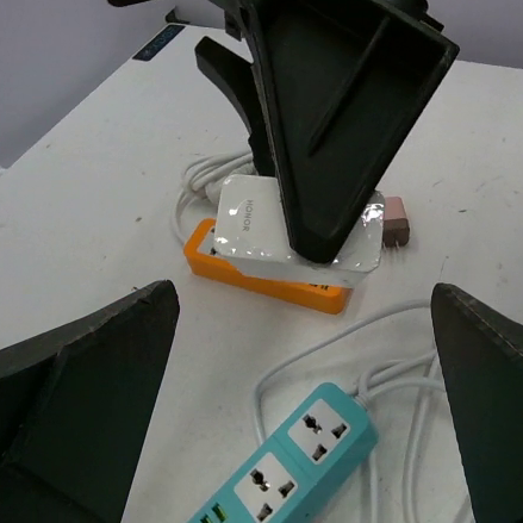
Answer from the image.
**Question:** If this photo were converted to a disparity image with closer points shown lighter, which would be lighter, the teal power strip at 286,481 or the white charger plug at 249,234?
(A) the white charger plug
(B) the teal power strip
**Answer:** (A)

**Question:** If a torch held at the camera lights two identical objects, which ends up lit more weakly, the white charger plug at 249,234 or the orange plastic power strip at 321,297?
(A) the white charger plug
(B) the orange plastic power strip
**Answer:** (B)

